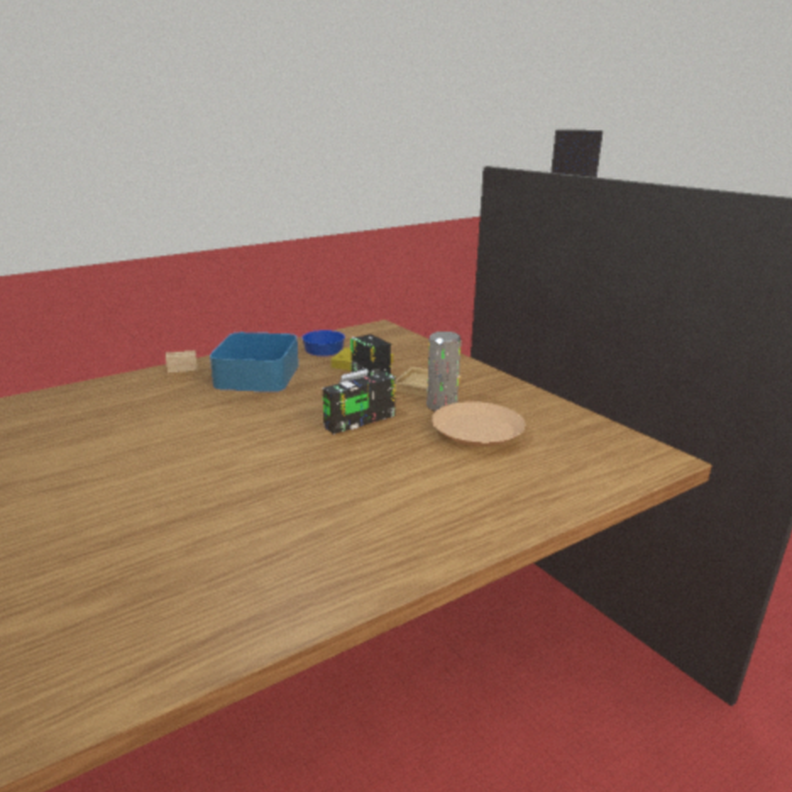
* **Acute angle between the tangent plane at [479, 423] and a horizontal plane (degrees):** 1
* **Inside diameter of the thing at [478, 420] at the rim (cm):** 15
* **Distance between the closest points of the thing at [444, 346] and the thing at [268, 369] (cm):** 27
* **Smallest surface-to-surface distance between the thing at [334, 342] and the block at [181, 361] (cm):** 23
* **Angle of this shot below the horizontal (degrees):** 24
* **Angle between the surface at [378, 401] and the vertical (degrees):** 0
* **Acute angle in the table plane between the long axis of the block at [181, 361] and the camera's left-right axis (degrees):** 17
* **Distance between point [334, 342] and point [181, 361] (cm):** 32
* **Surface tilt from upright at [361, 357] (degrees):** 0
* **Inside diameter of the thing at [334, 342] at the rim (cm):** 9
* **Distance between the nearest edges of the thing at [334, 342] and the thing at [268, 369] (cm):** 5
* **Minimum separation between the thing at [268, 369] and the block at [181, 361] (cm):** 6
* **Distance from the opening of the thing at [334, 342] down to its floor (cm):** 3
